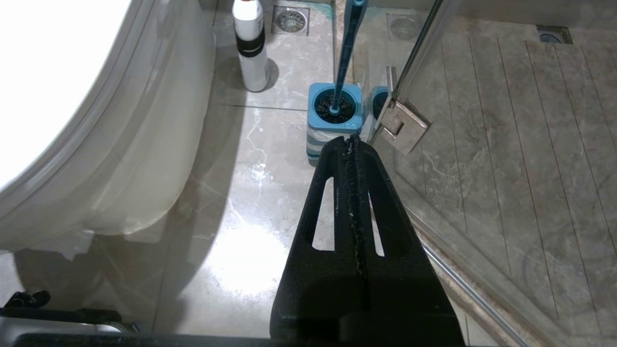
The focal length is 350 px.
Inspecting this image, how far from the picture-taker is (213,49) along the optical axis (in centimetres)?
86.4

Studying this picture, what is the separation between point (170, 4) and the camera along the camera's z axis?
0.451 metres

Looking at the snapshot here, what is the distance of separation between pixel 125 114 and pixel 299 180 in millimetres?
419

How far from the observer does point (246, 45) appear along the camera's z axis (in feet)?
2.283

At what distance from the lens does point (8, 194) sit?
0.295 m

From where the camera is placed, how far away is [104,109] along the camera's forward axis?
0.348 meters

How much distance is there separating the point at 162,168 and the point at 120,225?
12.8 centimetres

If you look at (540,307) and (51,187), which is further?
(540,307)

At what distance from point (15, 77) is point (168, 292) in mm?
477

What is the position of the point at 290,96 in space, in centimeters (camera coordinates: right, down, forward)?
(-4.3, -18.8, 83.8)

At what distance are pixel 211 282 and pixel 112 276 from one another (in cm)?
19.9

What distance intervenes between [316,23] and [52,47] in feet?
2.323

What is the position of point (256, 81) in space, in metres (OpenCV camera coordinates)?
(-0.119, -0.216, 0.800)

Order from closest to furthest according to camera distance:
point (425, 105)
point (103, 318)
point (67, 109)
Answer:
1. point (67, 109)
2. point (425, 105)
3. point (103, 318)

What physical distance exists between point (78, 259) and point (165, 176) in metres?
0.251

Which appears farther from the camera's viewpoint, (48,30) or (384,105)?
(384,105)

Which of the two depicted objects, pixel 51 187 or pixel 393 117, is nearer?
pixel 51 187

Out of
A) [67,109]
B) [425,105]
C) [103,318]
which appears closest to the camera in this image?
[67,109]

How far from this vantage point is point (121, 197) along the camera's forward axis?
536mm

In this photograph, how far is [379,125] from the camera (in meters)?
0.524

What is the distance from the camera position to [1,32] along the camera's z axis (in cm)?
34.2

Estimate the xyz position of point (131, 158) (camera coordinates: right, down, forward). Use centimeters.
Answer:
(-25.7, -2.2, 50.2)

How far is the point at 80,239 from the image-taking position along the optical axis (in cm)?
71.0
